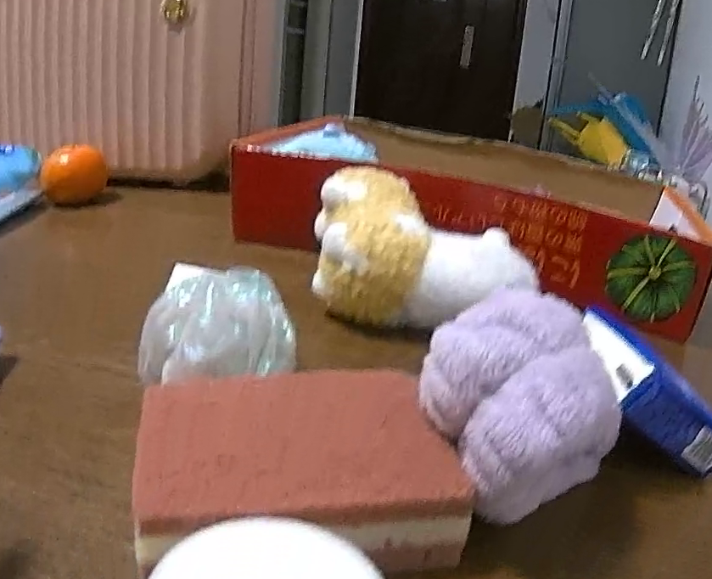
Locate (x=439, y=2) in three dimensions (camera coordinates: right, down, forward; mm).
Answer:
(612, -2192, 4378)

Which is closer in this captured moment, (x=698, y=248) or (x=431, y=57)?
(x=698, y=248)

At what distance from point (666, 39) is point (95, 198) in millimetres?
2851

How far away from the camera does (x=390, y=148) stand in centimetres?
61.9

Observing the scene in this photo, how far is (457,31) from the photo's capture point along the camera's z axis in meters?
4.434

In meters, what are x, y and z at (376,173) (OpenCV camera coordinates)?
(0.012, -0.067, 0.358)

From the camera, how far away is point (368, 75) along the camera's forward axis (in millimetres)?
4715

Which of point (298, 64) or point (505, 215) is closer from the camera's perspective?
point (505, 215)

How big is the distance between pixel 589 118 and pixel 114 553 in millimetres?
2778

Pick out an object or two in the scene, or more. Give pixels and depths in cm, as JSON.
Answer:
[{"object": "purple knitted ball", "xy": [518, 403], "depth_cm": 16.3}, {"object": "yellow-and-white plush", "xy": [404, 259], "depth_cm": 30.9}, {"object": "crumpled plastic bag", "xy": [217, 335], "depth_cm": 22.8}, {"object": "blue carton", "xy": [658, 390], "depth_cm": 20.6}, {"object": "red-topped sponge", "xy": [294, 454], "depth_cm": 17.8}]

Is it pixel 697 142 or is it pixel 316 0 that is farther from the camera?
pixel 316 0

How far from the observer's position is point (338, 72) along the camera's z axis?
14.226 feet

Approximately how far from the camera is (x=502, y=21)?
4322 mm

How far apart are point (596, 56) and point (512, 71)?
6.012 feet

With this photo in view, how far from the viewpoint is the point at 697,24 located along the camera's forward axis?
218.5 cm

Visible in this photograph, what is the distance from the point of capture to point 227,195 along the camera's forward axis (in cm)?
56.7

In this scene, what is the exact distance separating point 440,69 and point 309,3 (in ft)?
3.825

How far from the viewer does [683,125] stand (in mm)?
2247
